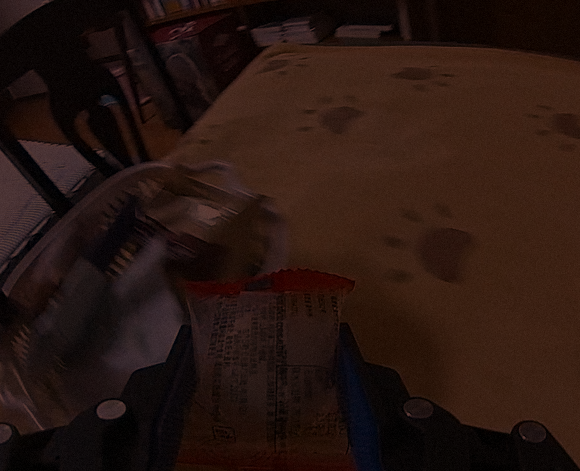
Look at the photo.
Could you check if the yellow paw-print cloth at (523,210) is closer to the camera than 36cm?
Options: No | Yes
Yes
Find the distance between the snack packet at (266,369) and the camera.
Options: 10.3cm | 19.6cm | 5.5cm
10.3cm
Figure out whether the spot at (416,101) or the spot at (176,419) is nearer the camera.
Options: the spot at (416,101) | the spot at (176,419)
the spot at (176,419)
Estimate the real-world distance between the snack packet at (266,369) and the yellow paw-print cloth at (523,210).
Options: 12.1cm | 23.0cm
23.0cm
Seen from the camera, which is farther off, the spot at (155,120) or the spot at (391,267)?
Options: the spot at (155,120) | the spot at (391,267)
the spot at (155,120)
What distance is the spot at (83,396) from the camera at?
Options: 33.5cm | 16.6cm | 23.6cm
16.6cm
